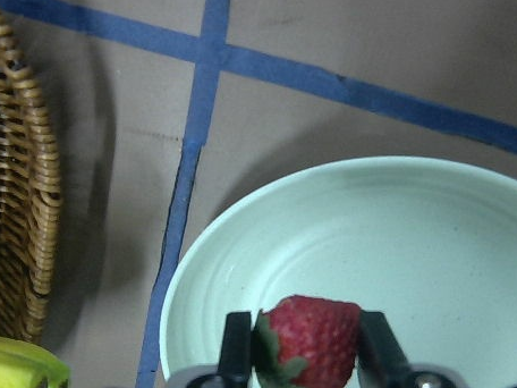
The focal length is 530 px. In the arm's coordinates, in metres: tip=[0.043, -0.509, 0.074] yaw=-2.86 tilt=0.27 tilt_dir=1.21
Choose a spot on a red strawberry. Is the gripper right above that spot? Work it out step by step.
Red strawberry: at (306, 337)
Going straight down, the gripper lands at: (306, 342)
Error right in the picture ≈ 0.002 m
Error up in the picture ≈ 0.013 m
Picture right, in the arm's axes = (cos(yaw), sin(yaw)) = (cos(-2.86), sin(-2.86)) = (-0.961, -0.278)
Picture up, in the arm's axes = (-sin(yaw), cos(yaw)) = (0.278, -0.961)
Move = error right × picture right + error up × picture up = 0.002 × (-0.961, -0.278) + 0.013 × (0.278, -0.961) = (0.002, -0.013) m
Target = tip + move = (0.043, -0.509) + (0.002, -0.013) = (0.045, -0.522) m
Length of the move = √(0.002² + (-0.013)²) = 0.013 m
Lined up (within 0.02 m)? 0.013 < 0.02, so yes
